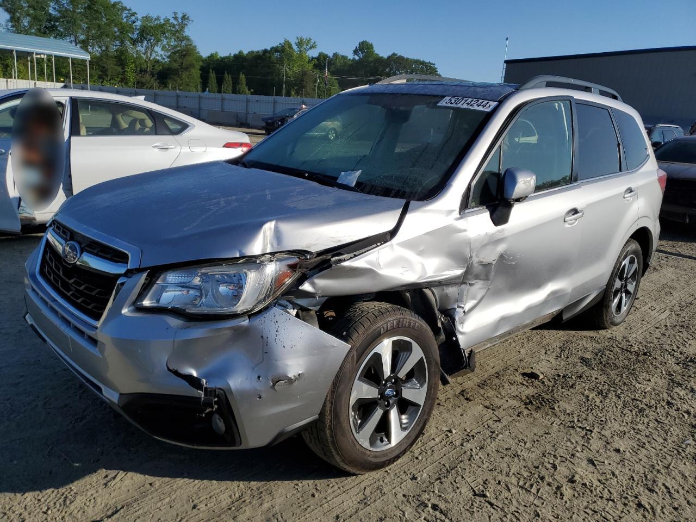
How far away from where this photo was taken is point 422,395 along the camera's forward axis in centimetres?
290

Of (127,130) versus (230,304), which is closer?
(230,304)

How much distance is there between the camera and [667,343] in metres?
4.68

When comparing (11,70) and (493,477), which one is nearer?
(493,477)

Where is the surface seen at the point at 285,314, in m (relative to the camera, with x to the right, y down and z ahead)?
(-0.25, 0.21, 2.33)

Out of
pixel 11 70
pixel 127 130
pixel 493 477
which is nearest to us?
pixel 493 477

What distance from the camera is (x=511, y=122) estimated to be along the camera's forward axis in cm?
335

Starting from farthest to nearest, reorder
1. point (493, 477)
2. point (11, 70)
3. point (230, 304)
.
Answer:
point (11, 70)
point (493, 477)
point (230, 304)

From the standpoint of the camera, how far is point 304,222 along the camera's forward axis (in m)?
2.51

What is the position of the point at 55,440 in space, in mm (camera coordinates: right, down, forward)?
(-1432, 879, 2889)

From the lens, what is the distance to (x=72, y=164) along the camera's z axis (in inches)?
242

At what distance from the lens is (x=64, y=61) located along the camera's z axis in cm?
6638

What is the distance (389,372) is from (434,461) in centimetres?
57

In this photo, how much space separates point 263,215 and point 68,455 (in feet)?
4.89

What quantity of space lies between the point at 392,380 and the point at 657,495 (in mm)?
1351

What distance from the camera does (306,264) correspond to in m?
2.46

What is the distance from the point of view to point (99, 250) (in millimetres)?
2523

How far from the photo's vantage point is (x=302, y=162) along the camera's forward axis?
3551mm

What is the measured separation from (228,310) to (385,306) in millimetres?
747

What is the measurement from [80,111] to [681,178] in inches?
328

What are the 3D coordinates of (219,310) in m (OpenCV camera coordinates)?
(-0.49, 0.19, 2.26)

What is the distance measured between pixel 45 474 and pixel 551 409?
272 centimetres

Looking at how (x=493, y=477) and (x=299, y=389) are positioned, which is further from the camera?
(x=493, y=477)
